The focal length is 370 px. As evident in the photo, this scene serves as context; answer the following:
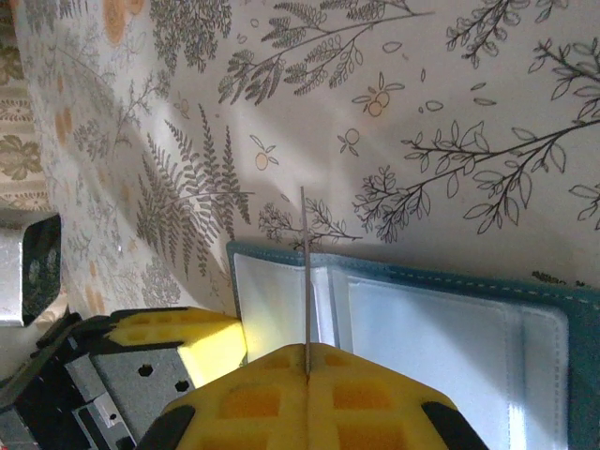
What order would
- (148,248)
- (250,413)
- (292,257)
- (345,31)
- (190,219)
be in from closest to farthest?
(250,413) → (345,31) → (292,257) → (190,219) → (148,248)

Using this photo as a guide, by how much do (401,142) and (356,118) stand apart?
19 millimetres

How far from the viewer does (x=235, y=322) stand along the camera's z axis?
0.612 feet

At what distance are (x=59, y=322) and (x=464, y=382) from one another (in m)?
0.207

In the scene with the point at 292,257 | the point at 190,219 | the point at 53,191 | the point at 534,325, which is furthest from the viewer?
the point at 53,191

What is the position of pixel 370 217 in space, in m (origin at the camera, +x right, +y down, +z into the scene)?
(0.024, -0.002, 0.128)

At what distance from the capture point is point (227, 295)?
207 mm

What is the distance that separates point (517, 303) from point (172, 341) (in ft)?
0.451

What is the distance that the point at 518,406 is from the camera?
0.333 ft

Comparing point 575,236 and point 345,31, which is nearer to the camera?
point 575,236

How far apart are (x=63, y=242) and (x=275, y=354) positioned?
532 mm

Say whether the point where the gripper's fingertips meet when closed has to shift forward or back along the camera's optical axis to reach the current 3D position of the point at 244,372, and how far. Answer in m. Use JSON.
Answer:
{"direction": "back", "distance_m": 0.018}

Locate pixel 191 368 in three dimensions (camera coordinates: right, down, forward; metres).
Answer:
(-0.049, 0.064, 0.161)

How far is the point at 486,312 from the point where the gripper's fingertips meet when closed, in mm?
52

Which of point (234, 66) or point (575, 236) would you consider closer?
point (575, 236)

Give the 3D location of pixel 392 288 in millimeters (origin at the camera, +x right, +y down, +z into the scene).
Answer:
(30, 21, 121)

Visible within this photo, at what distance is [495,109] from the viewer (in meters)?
0.094

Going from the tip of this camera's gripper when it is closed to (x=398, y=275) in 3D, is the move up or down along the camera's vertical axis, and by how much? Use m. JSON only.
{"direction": "up", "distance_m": 0.019}

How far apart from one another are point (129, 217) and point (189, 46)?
0.159m

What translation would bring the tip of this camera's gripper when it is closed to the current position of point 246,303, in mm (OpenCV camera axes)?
(-30, 4, 90)

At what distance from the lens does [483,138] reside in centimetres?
9.8

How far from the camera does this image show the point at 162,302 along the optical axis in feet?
0.914

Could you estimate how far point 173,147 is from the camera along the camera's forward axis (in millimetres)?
224

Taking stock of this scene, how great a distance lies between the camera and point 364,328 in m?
0.133

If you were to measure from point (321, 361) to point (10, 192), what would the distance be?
0.659m

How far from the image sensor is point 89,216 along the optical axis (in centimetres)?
38.4

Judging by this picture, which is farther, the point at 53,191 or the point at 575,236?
the point at 53,191
